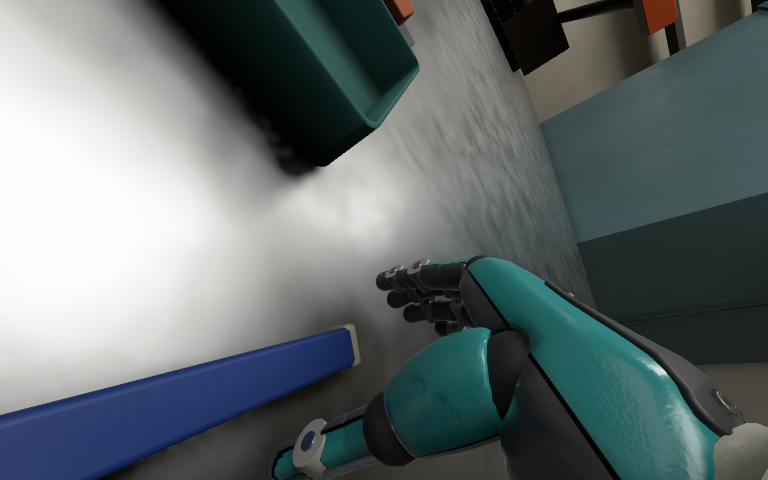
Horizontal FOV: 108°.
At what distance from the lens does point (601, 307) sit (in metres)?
1.63

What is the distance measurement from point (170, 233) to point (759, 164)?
6.177 feet

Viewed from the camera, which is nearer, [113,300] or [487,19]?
[113,300]

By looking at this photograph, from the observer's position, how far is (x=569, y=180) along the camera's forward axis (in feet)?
5.68

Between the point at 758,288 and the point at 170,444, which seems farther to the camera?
the point at 758,288

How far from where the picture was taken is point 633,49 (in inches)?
117.06

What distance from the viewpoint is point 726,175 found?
116.4cm

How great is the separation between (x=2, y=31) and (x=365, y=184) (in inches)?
5.83

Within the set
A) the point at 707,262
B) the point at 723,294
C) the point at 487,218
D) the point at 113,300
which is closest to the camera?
the point at 113,300

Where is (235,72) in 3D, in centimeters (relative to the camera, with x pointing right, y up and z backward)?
(-6.8, 7.6, -12.9)

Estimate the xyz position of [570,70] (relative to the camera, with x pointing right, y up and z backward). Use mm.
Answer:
(2134, 1939, -3228)

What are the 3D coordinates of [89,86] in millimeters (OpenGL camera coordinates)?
(-95, 50, -91)

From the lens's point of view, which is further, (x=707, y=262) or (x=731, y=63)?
(x=731, y=63)

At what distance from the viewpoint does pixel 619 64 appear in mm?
3082

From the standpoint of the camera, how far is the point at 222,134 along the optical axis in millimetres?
122

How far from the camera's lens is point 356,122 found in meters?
0.13

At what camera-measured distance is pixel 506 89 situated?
1.18 m

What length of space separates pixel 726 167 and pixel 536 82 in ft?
8.99

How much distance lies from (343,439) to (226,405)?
0.03m

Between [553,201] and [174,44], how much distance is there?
1323 millimetres

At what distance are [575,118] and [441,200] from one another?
252.2 centimetres

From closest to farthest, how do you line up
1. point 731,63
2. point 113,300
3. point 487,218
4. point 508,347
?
point 508,347
point 113,300
point 487,218
point 731,63

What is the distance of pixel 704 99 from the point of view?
1.51 m
